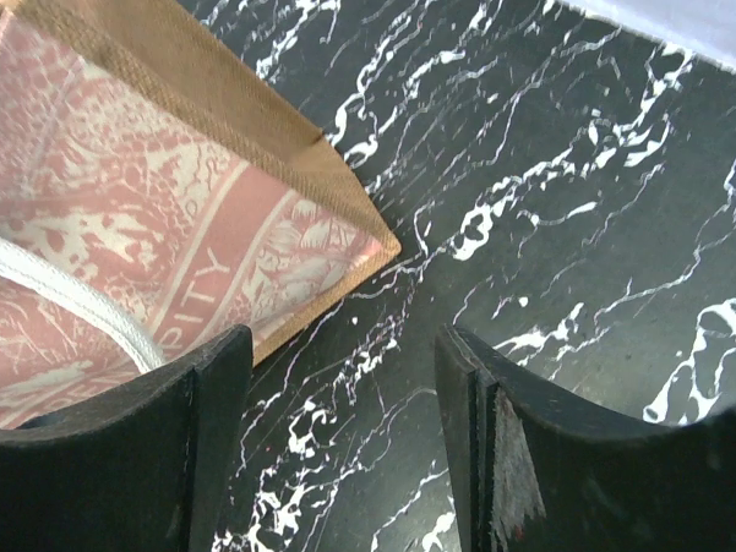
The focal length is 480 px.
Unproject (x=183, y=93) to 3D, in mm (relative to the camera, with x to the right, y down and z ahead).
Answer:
(-83, -81, 214)

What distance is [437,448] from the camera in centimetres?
31.6

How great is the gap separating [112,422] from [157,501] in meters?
0.017

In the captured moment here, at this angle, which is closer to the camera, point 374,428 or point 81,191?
point 81,191

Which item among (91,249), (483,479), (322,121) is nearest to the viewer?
(483,479)

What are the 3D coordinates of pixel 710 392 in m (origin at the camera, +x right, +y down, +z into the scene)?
(0.187, 0.064, 0.259)

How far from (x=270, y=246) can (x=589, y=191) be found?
0.699 feet

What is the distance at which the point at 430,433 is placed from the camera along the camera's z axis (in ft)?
1.054

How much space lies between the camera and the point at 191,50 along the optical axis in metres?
0.259

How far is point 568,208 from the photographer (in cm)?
32.2

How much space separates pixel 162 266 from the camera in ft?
0.831

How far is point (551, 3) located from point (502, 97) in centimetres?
8.6

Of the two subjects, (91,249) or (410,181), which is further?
(410,181)

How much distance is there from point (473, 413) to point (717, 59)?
12.93 inches

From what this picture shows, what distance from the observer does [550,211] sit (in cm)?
32.7

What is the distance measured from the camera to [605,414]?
0.079 meters

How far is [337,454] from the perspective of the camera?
34.7cm

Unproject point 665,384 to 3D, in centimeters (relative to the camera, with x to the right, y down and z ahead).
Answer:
(16.9, 6.2, 27.0)

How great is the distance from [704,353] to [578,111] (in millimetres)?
179

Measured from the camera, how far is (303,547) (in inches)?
13.34

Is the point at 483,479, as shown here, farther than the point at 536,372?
No

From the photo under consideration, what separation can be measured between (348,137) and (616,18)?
0.729 ft

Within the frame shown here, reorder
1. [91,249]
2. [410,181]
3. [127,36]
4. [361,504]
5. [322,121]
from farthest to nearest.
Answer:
[322,121] → [410,181] → [361,504] → [91,249] → [127,36]
